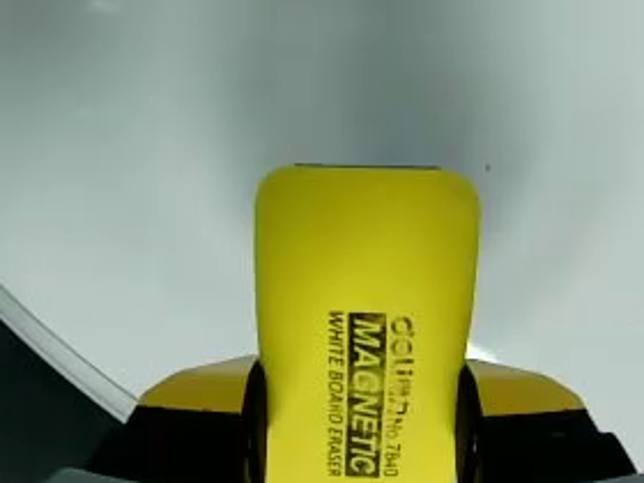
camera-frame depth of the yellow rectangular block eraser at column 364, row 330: 9.7 cm
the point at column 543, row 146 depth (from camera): 15.9 cm
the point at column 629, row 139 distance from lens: 15.3 cm
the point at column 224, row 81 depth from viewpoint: 17.2 cm
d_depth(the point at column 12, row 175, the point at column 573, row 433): 12.2 cm
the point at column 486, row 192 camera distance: 16.5 cm
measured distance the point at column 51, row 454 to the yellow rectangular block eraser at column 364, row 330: 22.3 cm
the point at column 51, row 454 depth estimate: 21.8 cm
